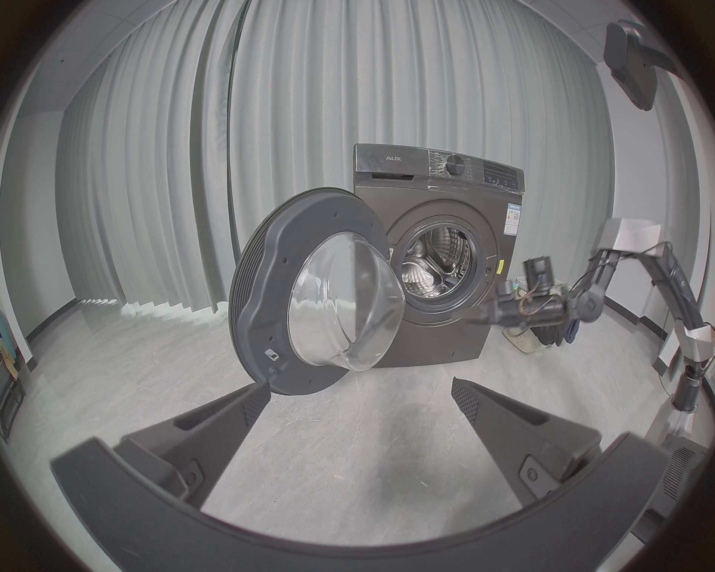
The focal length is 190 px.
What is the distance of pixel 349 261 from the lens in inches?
13.07

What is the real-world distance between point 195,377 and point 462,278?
4.101ft

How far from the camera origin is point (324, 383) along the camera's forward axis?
1.356 ft

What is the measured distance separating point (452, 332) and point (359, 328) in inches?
22.17

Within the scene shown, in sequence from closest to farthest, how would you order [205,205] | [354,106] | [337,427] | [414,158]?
[414,158] → [337,427] → [354,106] → [205,205]

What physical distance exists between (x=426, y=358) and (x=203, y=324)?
1.342 meters

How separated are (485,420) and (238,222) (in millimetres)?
1275

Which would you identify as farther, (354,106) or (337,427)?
(354,106)

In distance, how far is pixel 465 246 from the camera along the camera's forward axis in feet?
2.145

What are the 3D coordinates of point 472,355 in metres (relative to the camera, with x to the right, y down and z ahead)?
(0.534, 0.321, 0.795)

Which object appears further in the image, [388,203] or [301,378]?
[388,203]

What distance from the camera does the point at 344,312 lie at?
0.312 meters

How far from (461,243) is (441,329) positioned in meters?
0.342

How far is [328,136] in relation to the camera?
35.35 inches

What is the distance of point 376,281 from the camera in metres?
0.366

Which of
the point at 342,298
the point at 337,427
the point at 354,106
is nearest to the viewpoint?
the point at 342,298

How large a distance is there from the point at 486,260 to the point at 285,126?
1.195m

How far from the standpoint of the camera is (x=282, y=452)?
46.8cm

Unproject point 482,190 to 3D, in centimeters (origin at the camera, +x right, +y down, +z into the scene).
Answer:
(39.2, -30.1, 51.0)

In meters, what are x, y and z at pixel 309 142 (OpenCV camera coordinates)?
(-0.258, -0.771, 0.885)

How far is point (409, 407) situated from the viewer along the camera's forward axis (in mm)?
634

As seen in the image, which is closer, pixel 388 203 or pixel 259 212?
pixel 388 203

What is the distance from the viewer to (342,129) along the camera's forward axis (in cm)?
85.8
